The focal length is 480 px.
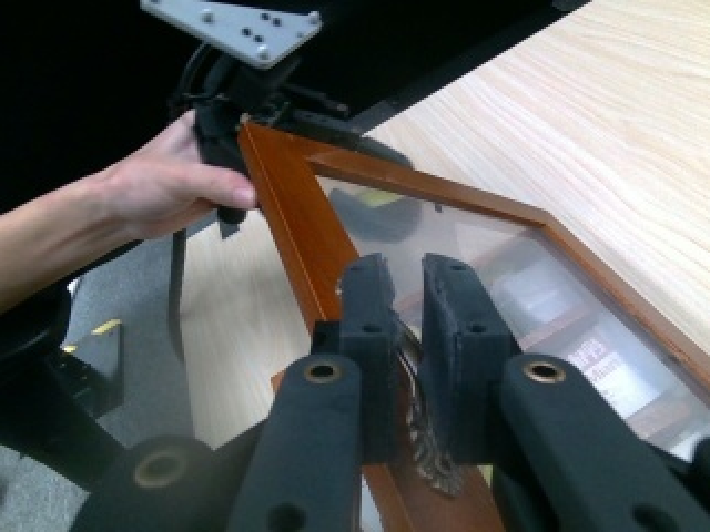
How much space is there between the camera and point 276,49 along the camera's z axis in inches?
10.00

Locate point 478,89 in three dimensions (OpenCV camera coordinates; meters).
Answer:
(0.128, -0.184, 0.499)

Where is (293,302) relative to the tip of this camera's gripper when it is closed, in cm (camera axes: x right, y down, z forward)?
(-6.2, 2.5, 30.3)

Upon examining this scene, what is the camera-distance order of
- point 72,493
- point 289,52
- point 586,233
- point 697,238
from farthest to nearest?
point 72,493
point 586,233
point 697,238
point 289,52

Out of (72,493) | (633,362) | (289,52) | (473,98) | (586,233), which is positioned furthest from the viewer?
(72,493)

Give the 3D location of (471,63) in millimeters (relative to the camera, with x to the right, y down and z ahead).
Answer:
(199, -347, 819)

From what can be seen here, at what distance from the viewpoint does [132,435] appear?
4.467ft

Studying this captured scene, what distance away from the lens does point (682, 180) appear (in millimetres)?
339

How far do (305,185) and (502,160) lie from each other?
271mm

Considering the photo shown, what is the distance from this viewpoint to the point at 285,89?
1.045 feet

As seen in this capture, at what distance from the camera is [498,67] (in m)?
0.509

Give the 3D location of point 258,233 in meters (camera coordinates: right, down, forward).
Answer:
(-0.098, -0.033, 0.495)

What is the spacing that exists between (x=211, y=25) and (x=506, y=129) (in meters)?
0.292

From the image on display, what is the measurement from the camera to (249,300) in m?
0.439

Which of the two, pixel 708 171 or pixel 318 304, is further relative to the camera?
pixel 708 171

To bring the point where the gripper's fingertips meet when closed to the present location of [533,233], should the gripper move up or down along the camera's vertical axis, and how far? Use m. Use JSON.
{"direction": "up", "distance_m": 0.027}

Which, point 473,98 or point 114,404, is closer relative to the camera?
point 473,98

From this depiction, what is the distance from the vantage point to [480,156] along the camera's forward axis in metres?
0.437

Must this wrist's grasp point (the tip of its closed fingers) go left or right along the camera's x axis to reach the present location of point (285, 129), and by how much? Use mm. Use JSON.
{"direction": "left", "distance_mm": 55}

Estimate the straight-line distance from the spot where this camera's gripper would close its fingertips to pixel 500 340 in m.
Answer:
0.035

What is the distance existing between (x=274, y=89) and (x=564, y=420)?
0.869ft

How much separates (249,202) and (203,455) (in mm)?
230

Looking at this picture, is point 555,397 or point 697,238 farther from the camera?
point 697,238

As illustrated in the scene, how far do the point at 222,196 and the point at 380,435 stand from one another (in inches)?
8.99

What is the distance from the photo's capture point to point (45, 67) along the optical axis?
603mm

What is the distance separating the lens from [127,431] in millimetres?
1378

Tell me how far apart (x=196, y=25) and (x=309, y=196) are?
11.9 centimetres
